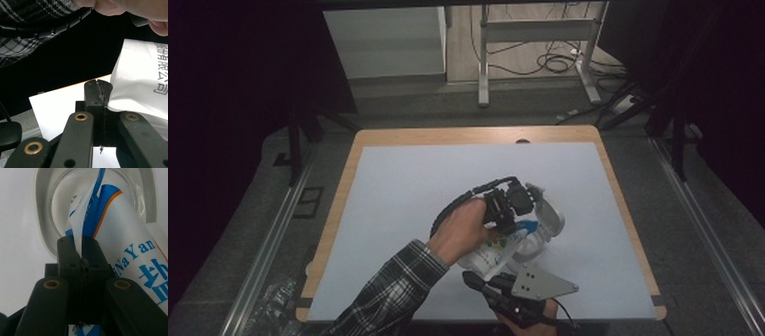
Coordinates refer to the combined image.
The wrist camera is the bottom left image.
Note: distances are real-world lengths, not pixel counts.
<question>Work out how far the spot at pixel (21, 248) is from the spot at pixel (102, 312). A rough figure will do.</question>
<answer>168 mm</answer>
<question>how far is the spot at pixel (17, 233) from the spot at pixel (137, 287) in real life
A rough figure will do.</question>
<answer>180 mm</answer>
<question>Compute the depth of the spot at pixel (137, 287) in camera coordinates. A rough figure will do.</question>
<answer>80 mm</answer>
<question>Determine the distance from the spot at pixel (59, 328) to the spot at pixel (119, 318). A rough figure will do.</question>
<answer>21 mm</answer>
